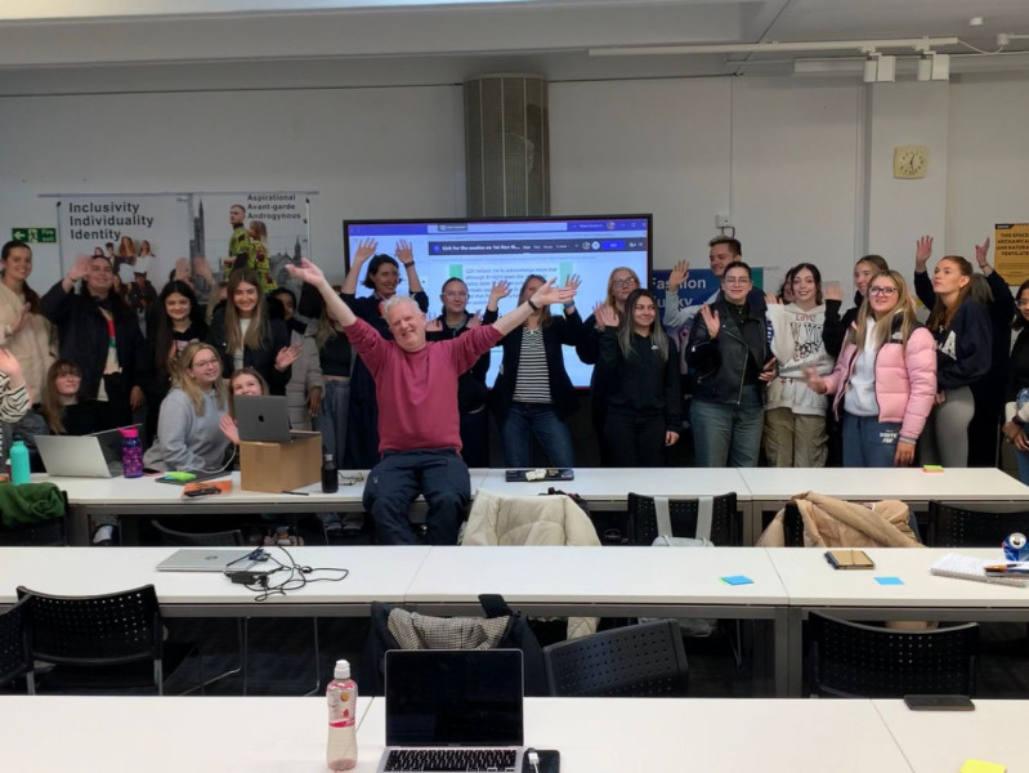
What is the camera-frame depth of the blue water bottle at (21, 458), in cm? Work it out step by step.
Opposite edges: (17, 438), (22, 484)
True size parallel to the image plane ~ 22.4 cm
Apparent size = sqrt((22 - 17)**2 + (484 - 438)**2) = 46 px
Focal length ~ 1000 px
Distance from the camera = focal length * true size / apparent size = 1000 * 22.4 / 46 = 487.0 cm
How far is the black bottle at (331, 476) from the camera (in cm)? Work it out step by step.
Opposite edges: (330, 454), (330, 493)
True size parallel to the image plane ~ 18.8 cm
Apparent size = 493 - 454 = 39 px
Distance from the camera = focal length * true size / apparent size = 1000 * 18.8 / 39 = 482.1 cm
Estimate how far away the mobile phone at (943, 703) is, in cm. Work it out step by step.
Opposite edges: (904, 703), (973, 703)
True size parallel to the image plane ~ 16.6 cm
Apparent size = 973 - 904 = 69 px
Distance from the camera = focal length * true size / apparent size = 1000 * 16.6 / 69 = 240.6 cm
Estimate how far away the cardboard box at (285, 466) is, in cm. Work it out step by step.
Opposite edges: (239, 462), (322, 462)
True size parallel to the image plane ~ 39.8 cm
Apparent size = 322 - 239 = 83 px
Distance from the camera = focal length * true size / apparent size = 1000 * 39.8 / 83 = 479.5 cm
